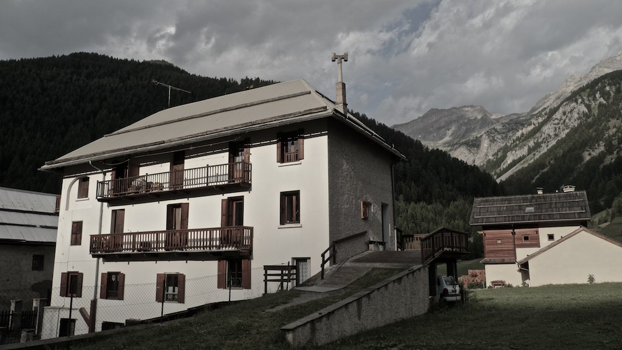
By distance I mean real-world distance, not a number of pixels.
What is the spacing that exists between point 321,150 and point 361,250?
5.84 metres

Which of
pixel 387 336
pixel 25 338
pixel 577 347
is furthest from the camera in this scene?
pixel 25 338

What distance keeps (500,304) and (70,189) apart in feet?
89.1

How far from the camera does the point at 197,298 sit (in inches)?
993

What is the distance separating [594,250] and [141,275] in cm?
3274

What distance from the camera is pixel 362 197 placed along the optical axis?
1043 inches

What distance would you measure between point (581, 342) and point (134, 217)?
2407 centimetres

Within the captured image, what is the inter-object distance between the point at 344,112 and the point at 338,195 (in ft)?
14.7

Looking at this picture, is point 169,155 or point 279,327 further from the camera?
point 169,155

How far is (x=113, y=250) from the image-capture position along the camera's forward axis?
2812cm

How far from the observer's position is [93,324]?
28.5 meters

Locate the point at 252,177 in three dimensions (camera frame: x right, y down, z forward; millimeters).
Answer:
(-2995, 109, 25141)

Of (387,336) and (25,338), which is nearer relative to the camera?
(387,336)

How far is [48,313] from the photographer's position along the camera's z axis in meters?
30.3

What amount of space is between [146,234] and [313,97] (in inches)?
470

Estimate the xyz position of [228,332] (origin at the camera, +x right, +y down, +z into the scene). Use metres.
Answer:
(-2.21, 4.21, 13.13)

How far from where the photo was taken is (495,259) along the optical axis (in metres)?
45.8

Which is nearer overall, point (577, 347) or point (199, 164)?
point (577, 347)

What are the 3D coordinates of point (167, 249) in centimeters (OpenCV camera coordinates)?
(-754, 390, 2581)

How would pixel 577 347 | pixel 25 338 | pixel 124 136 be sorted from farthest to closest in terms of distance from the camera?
pixel 124 136 → pixel 25 338 → pixel 577 347

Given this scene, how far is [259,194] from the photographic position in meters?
24.7

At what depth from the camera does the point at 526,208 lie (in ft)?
154

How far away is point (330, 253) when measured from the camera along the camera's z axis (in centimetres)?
2225
